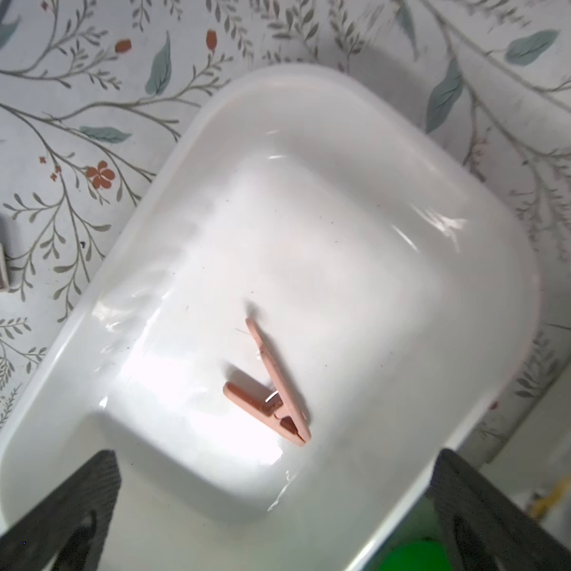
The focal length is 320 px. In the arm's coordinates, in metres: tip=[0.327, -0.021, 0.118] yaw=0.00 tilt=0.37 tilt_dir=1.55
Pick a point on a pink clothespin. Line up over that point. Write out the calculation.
Pink clothespin: pixel (278, 411)
Going straight down, the gripper lands at: (272, 362)
Offset right in the picture ≈ 0.004 m
Offset up in the picture ≈ -0.028 m
Picture right, in the arm's axes = (cos(yaw), sin(yaw)) = (cos(0.00), sin(0.00)) = (1.000, 0.000)
Picture up, in the arm's axes = (-sin(yaw), cos(yaw)) = (0.000, 1.000)
Move = offset right * picture right + offset up * picture up = 0.004 * (1.000, 0.000) + (-0.028) * (0.000, 1.000) = (0.004, -0.028) m
Goal = tip + move = (0.327, -0.021) + (0.004, -0.028) = (0.331, -0.049) m
Length of the move = sqrt(0.004^2 + (-0.028)^2) = 0.028 m
Already lined up (within 0.02 m)? 0.028 >= 0.02, so no
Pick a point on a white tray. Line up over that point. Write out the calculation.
White tray: pixel (310, 212)
Going straight down, the gripper lands at: (272, 362)
Offset right in the picture ≈ 0.023 m
Offset up in the picture ≈ 0.080 m
Picture right, in the arm's axes = (cos(yaw), sin(yaw)) = (cos(0.00), sin(0.00)) = (1.000, 0.000)
Picture up, in the arm's axes = (-sin(yaw), cos(yaw)) = (0.000, 1.000)
Move = offset right * picture right + offset up * picture up = 0.023 * (1.000, 0.000) + 0.080 * (0.000, 1.000) = (0.023, 0.080) m
Goal = tip + move = (0.327, -0.021) + (0.023, 0.080) = (0.350, 0.059) m
Length of the move = sqrt(0.023^2 + 0.080^2) = 0.083 m
Already lined up (within 0.02 m)? 0.083 >= 0.02, so no
